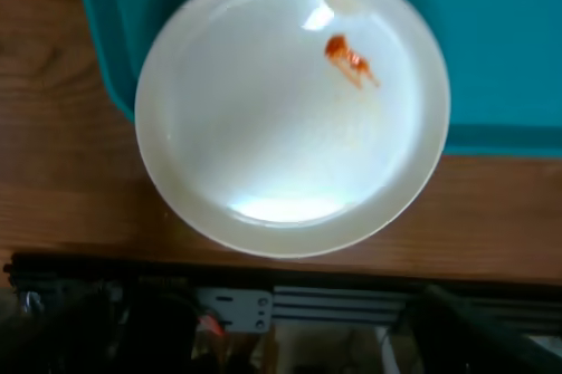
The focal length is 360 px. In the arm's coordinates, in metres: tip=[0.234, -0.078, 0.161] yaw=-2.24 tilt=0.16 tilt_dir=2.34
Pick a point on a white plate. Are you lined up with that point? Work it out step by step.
White plate: pixel (291, 155)
Where the gripper would land: (269, 78)
Offset right in the image ≈ 0.016 m
Offset up in the image ≈ -0.056 m
Image right, in the arm's axes = (cos(yaw), sin(yaw)) = (cos(-2.24), sin(-2.24)) = (-0.620, -0.784)
Image up, in the arm's axes = (-sin(yaw), cos(yaw)) = (0.784, -0.620)
Move = offset right × image right + offset up × image up = 0.016 × (-0.620, -0.784) + (-0.056) × (0.784, -0.620) = (-0.054, 0.022) m
Target = tip + move = (0.234, -0.078) + (-0.054, 0.022) = (0.180, -0.056) m
Length of the move = √((-0.054)² + 0.022²) = 0.058 m
Lined up (within 0.02 m)? 0.058 ≥ 0.02, so no
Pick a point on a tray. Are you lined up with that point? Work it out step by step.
Tray: pixel (524, 26)
Where the gripper would land: (269, 78)
Offset right in the image ≈ 0.150 m
Offset up in the image ≈ 0.032 m
Image right, in the arm's axes = (cos(yaw), sin(yaw)) = (cos(-2.24), sin(-2.24)) = (-0.620, -0.784)
Image up, in the arm's axes = (-sin(yaw), cos(yaw)) = (0.784, -0.620)
Move = offset right × image right + offset up × image up = 0.150 × (-0.620, -0.784) + 0.032 × (0.784, -0.620) = (-0.068, -0.137) m
Target = tip + move = (0.234, -0.078) + (-0.068, -0.137) = (0.166, -0.215) m
Length of the move = √((-0.068)² + (-0.137)²) = 0.153 m
Lined up (within 0.02 m)? 0.153 ≥ 0.02, so no
